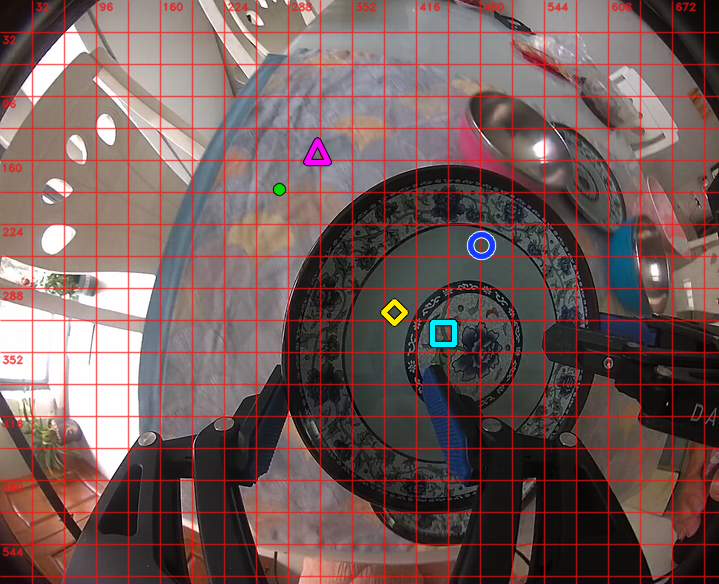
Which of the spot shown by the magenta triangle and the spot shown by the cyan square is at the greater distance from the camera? The spot shown by the magenta triangle
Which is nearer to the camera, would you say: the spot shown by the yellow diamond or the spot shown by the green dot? The spot shown by the yellow diamond
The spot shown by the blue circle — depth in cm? Roughly 14.0 centimeters
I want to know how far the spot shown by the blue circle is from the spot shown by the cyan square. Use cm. Roughly 5.3 centimeters
